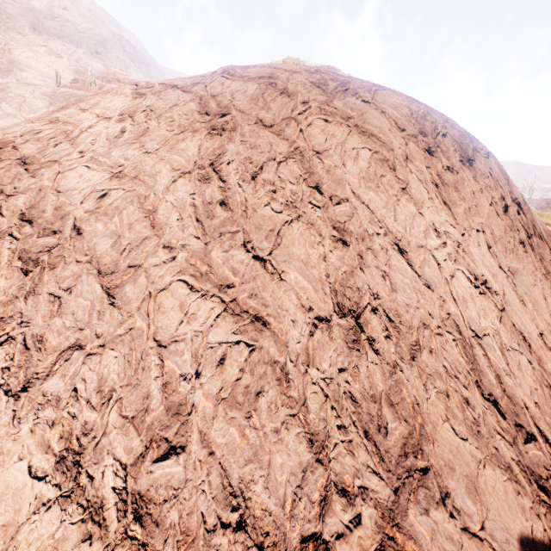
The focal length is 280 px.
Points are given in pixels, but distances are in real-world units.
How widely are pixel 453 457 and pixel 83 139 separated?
8.11m

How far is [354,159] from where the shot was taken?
202 inches

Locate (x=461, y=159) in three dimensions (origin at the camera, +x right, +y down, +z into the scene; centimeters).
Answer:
(373, -232, 552)

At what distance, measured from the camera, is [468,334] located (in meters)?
3.91

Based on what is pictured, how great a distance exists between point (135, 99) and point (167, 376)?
7.30 m

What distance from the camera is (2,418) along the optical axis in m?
2.56

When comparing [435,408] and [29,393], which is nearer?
[29,393]

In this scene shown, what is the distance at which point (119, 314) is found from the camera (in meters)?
3.30

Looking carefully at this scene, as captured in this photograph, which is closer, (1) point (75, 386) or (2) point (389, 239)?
(1) point (75, 386)

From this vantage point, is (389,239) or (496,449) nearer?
(496,449)

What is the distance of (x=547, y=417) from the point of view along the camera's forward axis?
3.75 meters

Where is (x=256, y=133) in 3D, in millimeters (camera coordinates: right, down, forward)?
(-389, -2847, 5539)

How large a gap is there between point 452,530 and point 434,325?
7.19 ft

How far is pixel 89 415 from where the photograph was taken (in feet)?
8.70

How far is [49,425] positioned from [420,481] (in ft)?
12.0

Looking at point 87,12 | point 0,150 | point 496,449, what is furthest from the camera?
point 87,12

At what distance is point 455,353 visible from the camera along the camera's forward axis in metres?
3.72

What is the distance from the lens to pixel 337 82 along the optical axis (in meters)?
6.35

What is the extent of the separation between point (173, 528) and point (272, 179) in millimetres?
4592

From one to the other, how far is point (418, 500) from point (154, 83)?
1032cm

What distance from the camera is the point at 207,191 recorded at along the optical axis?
4625mm

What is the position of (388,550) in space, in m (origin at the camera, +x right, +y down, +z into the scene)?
(1.00, 2.43, 2.43)

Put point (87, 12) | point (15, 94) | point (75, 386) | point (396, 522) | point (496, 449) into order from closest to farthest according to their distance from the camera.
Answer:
point (396, 522)
point (75, 386)
point (496, 449)
point (15, 94)
point (87, 12)
